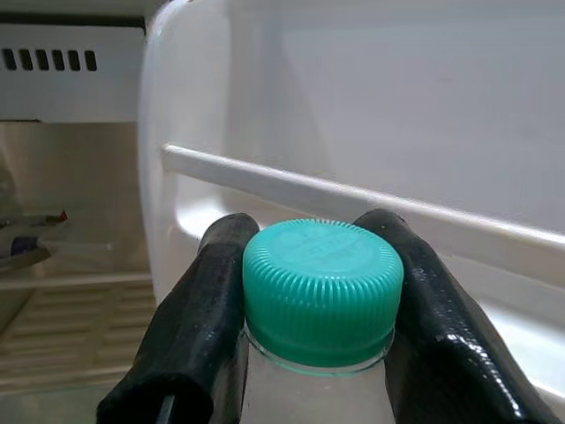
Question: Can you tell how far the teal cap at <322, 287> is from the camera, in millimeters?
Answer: 59 millimetres

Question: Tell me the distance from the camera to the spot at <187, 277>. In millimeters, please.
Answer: 68 millimetres

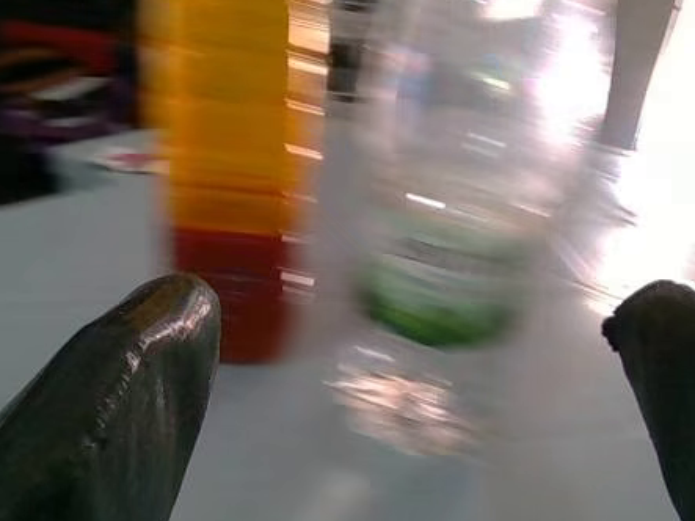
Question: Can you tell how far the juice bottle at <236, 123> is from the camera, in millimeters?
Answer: 219 millimetres

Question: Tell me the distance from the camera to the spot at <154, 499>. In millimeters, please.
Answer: 76 millimetres

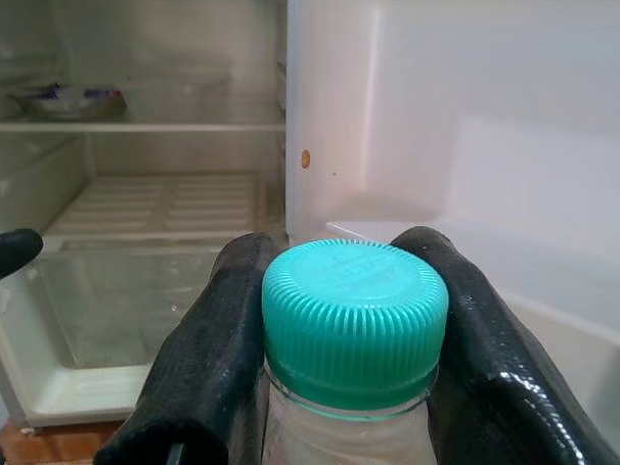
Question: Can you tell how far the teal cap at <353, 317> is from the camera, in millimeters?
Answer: 60 millimetres

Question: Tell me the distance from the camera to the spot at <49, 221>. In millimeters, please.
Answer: 627 millimetres

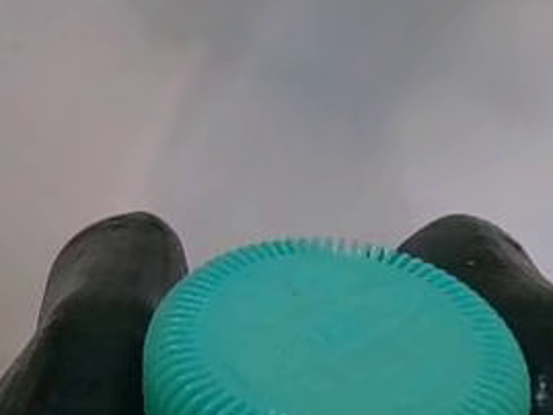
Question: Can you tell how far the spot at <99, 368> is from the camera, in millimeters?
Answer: 65 millimetres

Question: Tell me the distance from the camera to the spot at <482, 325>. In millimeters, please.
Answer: 69 millimetres

